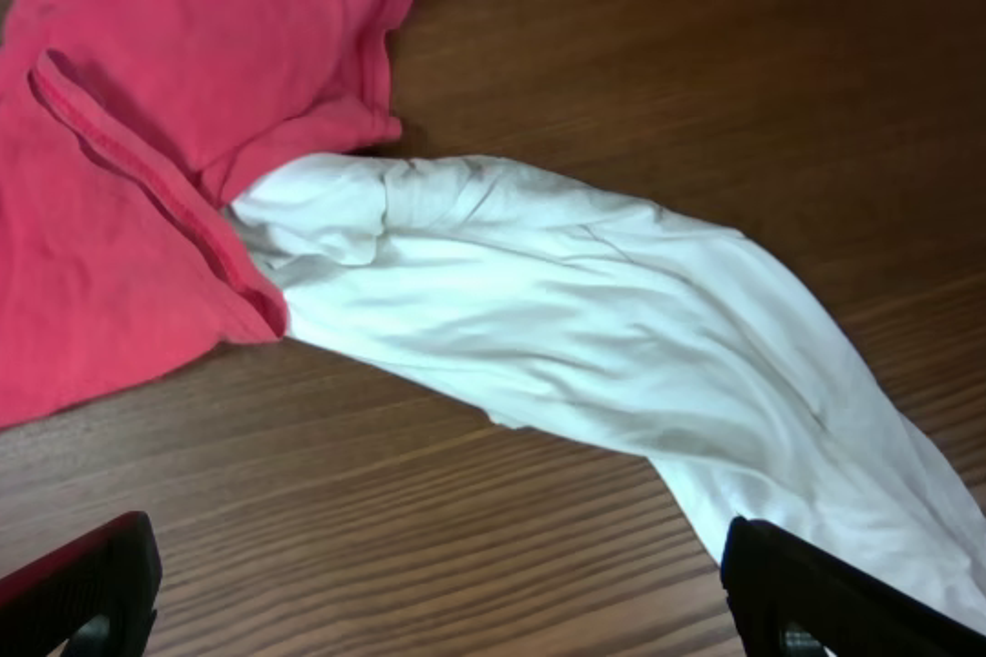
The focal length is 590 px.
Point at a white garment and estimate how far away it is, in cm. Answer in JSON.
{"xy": [565, 303], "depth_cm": 30.8}
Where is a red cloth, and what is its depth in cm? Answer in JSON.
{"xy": [66, 148], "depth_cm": 30.1}
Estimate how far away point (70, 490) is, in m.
0.29
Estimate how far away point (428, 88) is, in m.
0.31
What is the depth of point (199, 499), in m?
0.30
